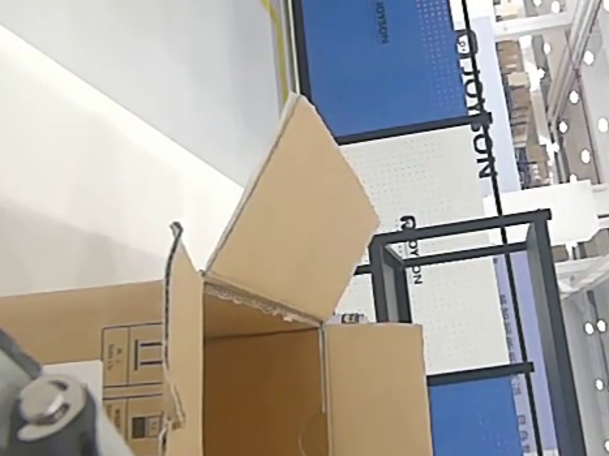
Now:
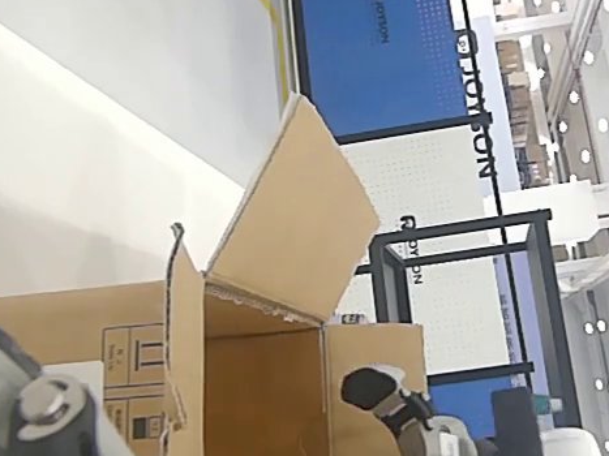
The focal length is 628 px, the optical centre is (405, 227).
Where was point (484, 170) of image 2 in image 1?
[484, 170]
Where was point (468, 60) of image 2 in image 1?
[468, 60]
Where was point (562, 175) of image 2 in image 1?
[562, 175]
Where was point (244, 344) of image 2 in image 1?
[243, 344]
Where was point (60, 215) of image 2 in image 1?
[59, 215]
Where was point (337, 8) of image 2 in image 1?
[336, 8]
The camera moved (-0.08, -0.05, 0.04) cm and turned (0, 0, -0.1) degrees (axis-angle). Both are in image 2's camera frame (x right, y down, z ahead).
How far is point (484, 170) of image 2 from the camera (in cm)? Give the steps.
In image 1: (484, 170)
Lens distortion: small
Without the rotation = (484, 170) rotated by (0, 0, 0.1) degrees = (484, 170)
Shift in x = 484 - 484 = 0 px, too small to triangulate
Estimated depth ~ 345.3 cm
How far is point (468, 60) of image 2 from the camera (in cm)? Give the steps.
In image 1: (468, 60)
Lens distortion: small
Without the rotation = (468, 60) rotated by (0, 0, 0.1) degrees = (468, 60)
Shift in x = 468 - 468 = 0 px, too small to triangulate
Estimated depth ~ 364.5 cm
